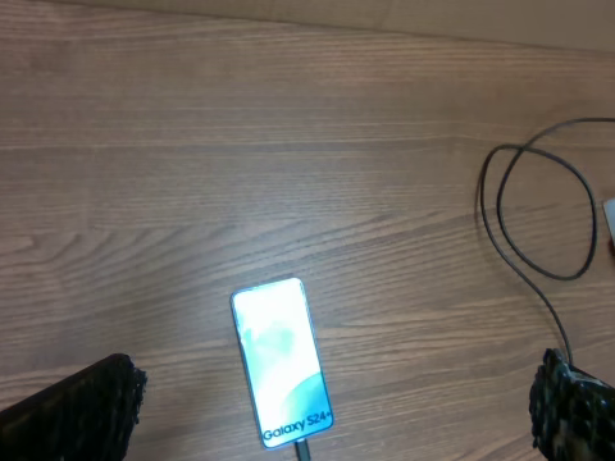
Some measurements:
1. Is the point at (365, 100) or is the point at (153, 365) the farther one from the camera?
The point at (365, 100).
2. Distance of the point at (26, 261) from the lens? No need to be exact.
41 cm.
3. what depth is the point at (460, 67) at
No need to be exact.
58 cm.
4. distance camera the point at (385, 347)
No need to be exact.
47 cm.
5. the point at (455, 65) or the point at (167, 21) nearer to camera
The point at (167, 21).
